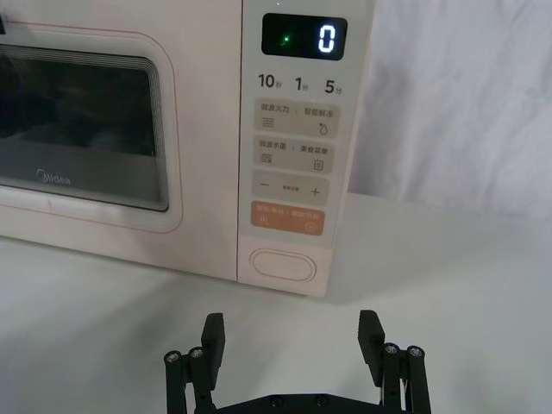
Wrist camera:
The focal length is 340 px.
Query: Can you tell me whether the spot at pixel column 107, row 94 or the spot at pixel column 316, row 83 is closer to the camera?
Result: the spot at pixel column 316, row 83
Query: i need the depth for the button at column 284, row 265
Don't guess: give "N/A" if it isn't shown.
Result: 29.2 cm
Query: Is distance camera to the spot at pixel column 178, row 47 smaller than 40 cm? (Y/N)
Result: Y
